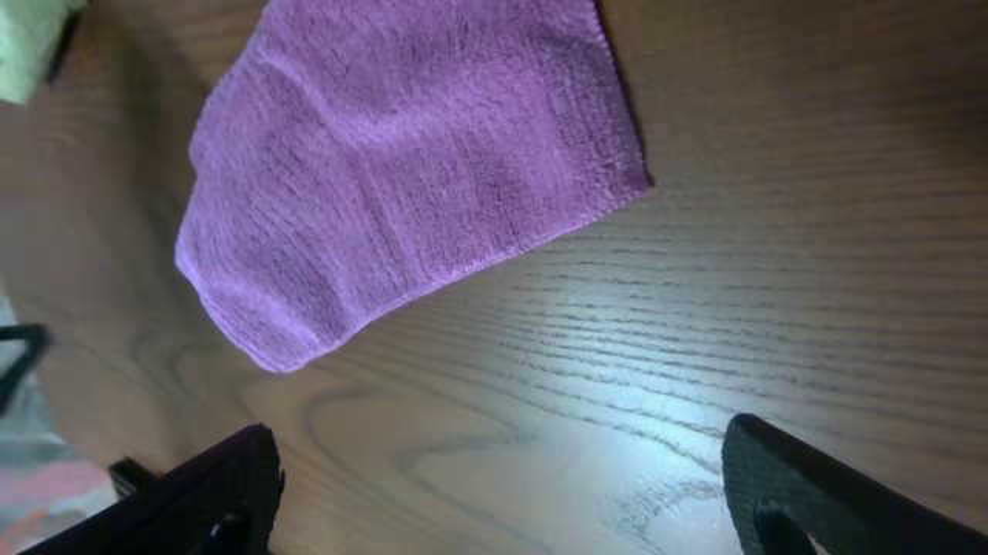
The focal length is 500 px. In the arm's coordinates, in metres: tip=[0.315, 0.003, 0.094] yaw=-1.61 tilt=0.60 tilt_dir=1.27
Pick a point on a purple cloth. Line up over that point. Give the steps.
Purple cloth: pixel (417, 141)
Spot straight below the gripper: (658, 302)
Error right in the picture ≈ -0.108 m
Error up in the picture ≈ 0.055 m
Picture right, in the arm's axes = (cos(yaw), sin(yaw)) = (cos(-1.61), sin(-1.61)) = (-0.039, -0.999)
Picture up, in the arm's axes = (-sin(yaw), cos(yaw)) = (0.999, -0.039)
Move = error right · picture right + error up · picture up = -0.108 · (-0.039, -0.999) + 0.055 · (0.999, -0.039) = (0.059, 0.106) m
New position = tip + move = (0.315, 0.003) + (0.059, 0.106) = (0.374, 0.109) m
Length of the move = √(0.059² + 0.106²) = 0.121 m
Already lined up (within 0.02 m)? 0.121 ≥ 0.02, so no
